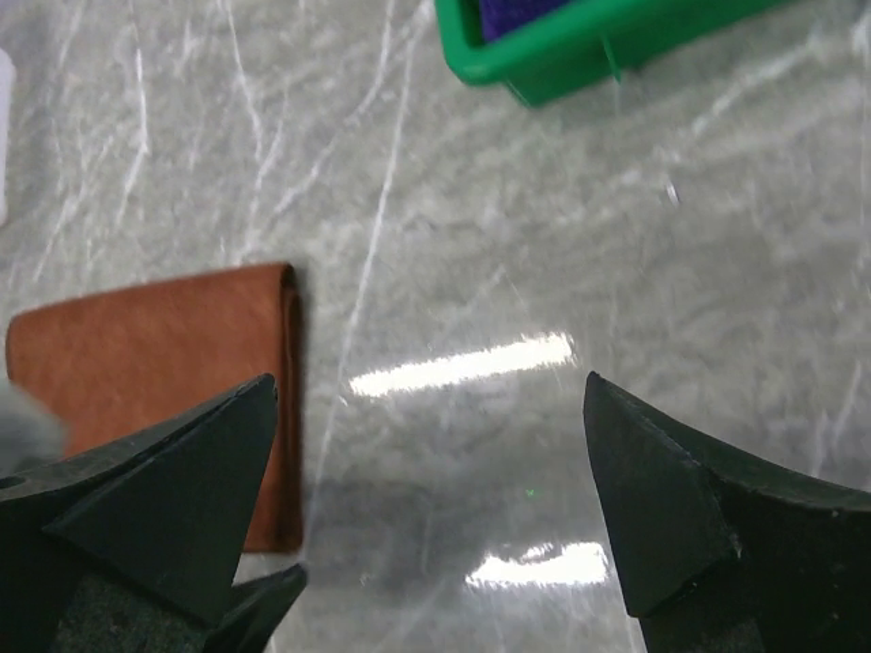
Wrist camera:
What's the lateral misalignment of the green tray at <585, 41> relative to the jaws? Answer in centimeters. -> right: 5.9
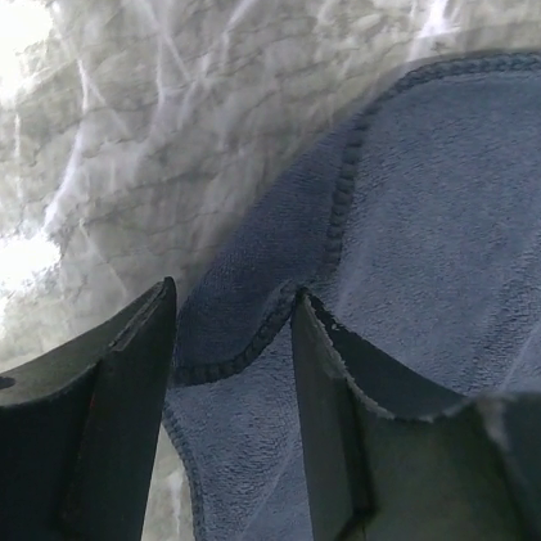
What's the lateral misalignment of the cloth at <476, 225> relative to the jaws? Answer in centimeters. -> right: 8.4
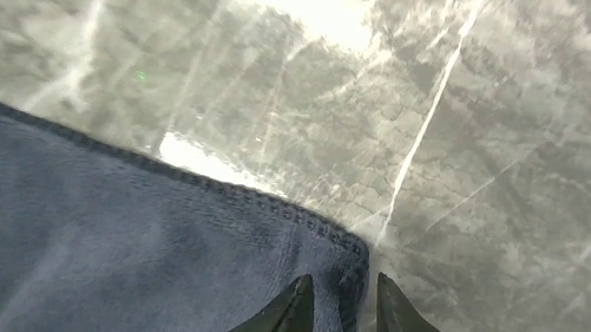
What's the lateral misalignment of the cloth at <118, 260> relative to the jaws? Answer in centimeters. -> left: 8.2
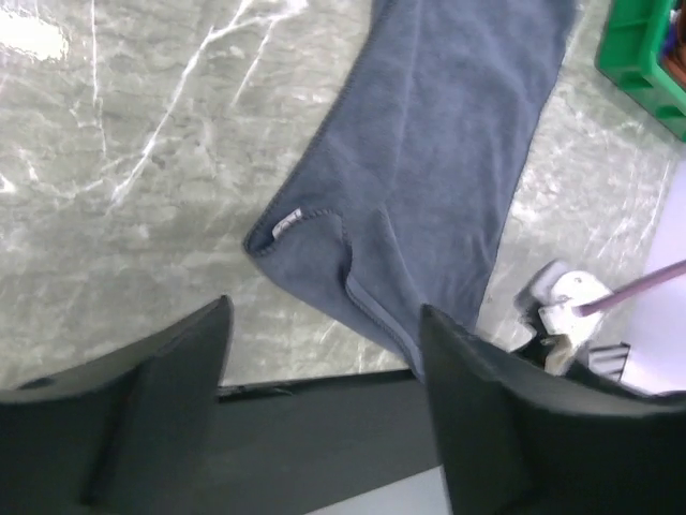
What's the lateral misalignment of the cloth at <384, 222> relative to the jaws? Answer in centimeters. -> right: 3.7
